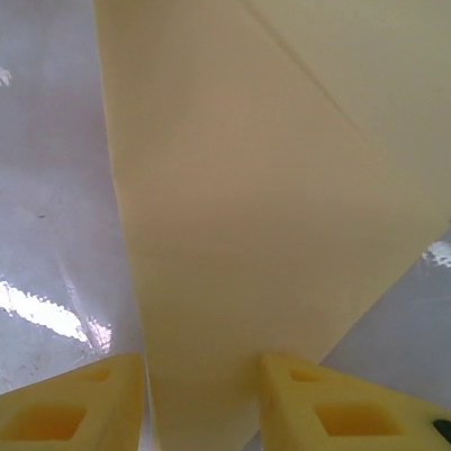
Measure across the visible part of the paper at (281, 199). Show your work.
Actual size: about 6.4 cm
Opposite edges: (124, 226), (406, 178)
Apparent size = sqrt((406 - 124)^2 + (226 - 178)^2) = 286 px
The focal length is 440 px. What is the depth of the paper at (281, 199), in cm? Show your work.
Depth = focal length * actual size / apparent size = 440 * 6.4 / 286 = 9.8 cm
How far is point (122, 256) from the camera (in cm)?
10.4
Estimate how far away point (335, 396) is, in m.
0.071
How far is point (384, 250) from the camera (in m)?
0.098
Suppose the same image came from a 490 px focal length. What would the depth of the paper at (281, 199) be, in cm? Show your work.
Depth = focal length * actual size / apparent size = 490 * 6.4 / 286 = 11.0 cm
